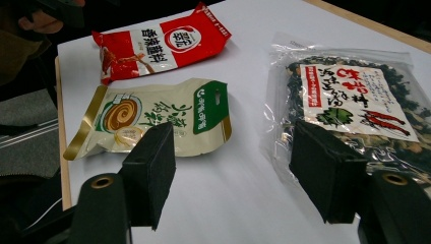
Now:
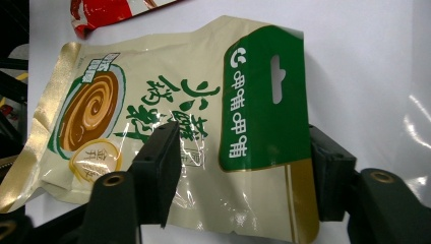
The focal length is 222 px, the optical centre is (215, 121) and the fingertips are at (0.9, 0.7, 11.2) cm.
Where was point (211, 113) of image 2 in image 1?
[188, 116]
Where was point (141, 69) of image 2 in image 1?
[149, 98]
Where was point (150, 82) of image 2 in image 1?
[155, 103]
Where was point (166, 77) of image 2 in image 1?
[163, 102]
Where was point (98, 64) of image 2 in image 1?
[121, 96]
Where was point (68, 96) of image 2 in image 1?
[105, 109]
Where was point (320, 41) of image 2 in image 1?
[236, 91]
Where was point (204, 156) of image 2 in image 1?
[185, 132]
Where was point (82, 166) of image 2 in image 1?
[122, 136]
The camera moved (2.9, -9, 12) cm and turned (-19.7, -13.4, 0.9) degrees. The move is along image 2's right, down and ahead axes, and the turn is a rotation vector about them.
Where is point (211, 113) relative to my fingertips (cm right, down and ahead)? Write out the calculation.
In image 1: (188, 116)
Lens distortion: small
With the camera's turn undone = (188, 116) rotated by (19.7, 13.4, -0.9) degrees = (240, 36)
Parallax in y = 36 - 113 = -77 px
Pixels from centre = 36 - 121 = -85 px
Depth = (focal length * move down - pixels from centre * move ahead) / parallax = (222 * (-9) - (-85) * 12) / (-77) = (-1998 - (-1020)) / (-77) = -978 / (-77) = 12.7 cm
Right of the camera = (x - centre x) * depth / focal length = (211 - 215) * 12.7 / 222 = -0.2 cm
Down from the camera = (y - centre y) * depth / focal length = (113 - 121) * 12.7 / 222 = -0.5 cm
Offset = (right, down, depth) - fingertips = (-0.2, -0.5, 12.7) - (0.9, 0.7, 11.2) = (-1.1, -1.2, 1.5) cm
Between the fingers? no
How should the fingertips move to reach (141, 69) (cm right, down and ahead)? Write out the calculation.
In image 1: (149, 98)
Lens distortion: small
With the camera's turn undone = (149, 98) rotated by (19.7, 13.4, -0.9) degrees = (199, 18)
Parallax in x = 199 - 141 = 58 px
Pixels from centre = 199 - 215 = -16 px
Depth = (focal length * move right - pixels from centre * move ahead) / parallax = (222 * 2.9 - (-16) * 12) / 58 = (643.8 - (-192)) / 58 = 835.8 / 58 = 14.4 cm
Right of the camera = (x - centre x) * depth / focal length = (141 - 215) * 14.4 / 222 = -4.8 cm
Down from the camera = (y - centre y) * depth / focal length = (69 - 121) * 14.4 / 222 = -3.4 cm
Offset = (right, down, depth) - fingertips = (-4.8, -3.4, 14.4) - (0.9, 0.7, 11.2) = (-5.7, -4.1, 3.2) cm
Between the fingers? no
